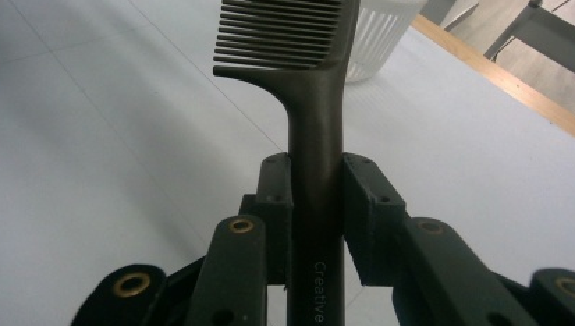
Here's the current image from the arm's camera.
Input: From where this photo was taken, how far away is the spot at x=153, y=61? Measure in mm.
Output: Estimated at 273 millimeters.
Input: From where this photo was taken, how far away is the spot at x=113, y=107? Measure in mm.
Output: Estimated at 235 millimeters.
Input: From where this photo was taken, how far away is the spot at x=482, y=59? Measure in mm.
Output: Estimated at 455 millimeters.
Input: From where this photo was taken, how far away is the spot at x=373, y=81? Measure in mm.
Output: Estimated at 326 millimeters.
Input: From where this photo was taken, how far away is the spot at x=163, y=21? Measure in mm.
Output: Estimated at 308 millimeters.
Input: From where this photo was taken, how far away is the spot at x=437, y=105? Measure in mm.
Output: Estimated at 328 millimeters.
